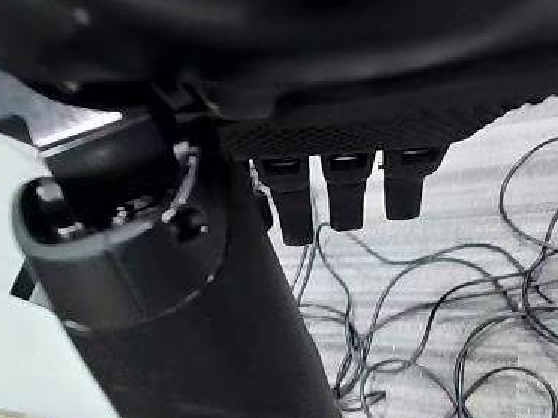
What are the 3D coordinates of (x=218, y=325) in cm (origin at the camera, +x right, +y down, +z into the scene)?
(-0.9, 1.7, 6.5)

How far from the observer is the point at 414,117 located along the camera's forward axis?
6.9cm

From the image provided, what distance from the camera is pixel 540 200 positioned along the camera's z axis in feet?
1.934

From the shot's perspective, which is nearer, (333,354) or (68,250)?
(68,250)

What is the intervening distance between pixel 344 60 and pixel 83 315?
0.048 meters

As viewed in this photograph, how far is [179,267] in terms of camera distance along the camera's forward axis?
6.1 centimetres

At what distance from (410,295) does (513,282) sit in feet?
0.423

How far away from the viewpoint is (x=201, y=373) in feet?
0.216

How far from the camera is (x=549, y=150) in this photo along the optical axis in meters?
0.619

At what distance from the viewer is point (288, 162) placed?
10.7cm

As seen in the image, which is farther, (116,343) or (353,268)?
(353,268)

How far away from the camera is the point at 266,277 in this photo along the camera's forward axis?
0.070 meters

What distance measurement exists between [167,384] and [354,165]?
6.8cm

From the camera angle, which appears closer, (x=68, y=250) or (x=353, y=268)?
(x=68, y=250)

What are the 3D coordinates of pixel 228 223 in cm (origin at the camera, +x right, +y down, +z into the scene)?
(-0.7, 0.2, 6.5)

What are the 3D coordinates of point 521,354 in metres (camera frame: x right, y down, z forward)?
(0.281, 0.169, 0.506)

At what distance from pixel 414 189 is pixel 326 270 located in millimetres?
585

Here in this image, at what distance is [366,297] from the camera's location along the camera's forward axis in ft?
2.096

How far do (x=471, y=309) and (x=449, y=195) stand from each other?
0.584ft

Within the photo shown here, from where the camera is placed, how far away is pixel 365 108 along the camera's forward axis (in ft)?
0.213
